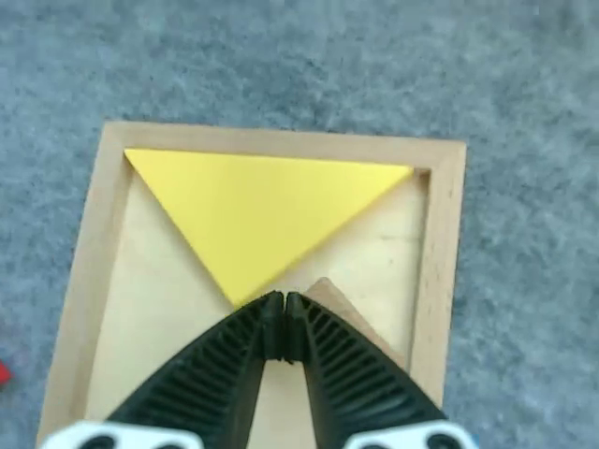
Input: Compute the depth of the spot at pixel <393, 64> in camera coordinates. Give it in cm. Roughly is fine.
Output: 14 cm
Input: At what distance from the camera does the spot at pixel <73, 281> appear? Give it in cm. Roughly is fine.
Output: 14 cm
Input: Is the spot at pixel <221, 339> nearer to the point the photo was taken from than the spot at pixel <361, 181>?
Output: yes
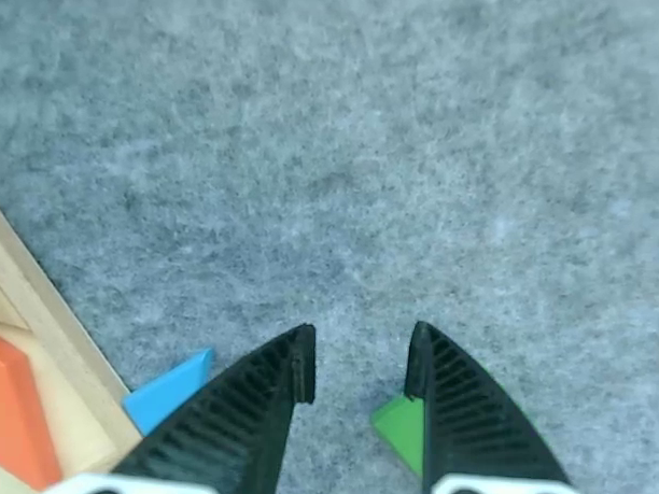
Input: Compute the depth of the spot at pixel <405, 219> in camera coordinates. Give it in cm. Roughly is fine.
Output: 14 cm
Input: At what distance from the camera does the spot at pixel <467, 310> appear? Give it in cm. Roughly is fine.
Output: 14 cm
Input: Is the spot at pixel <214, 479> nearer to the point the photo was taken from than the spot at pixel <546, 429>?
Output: yes
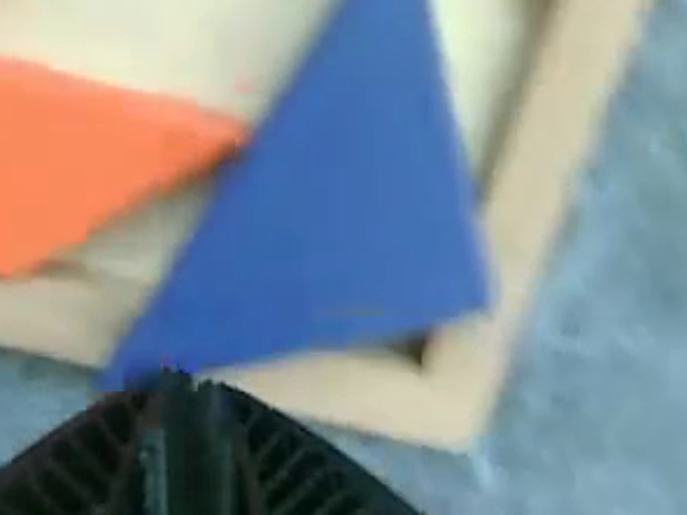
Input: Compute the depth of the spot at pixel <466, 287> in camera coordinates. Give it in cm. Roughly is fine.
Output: 13 cm
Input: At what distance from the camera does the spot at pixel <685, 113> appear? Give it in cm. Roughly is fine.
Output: 13 cm
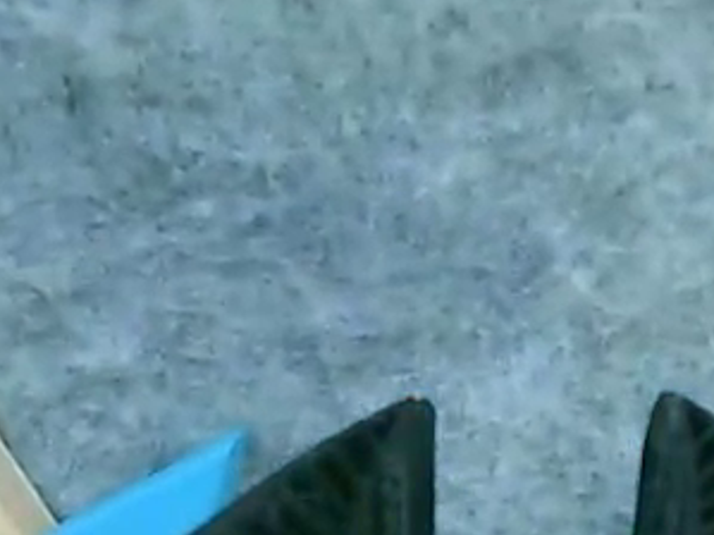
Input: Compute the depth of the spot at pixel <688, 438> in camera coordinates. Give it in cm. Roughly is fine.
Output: 12 cm
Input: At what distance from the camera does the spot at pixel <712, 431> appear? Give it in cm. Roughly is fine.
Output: 12 cm
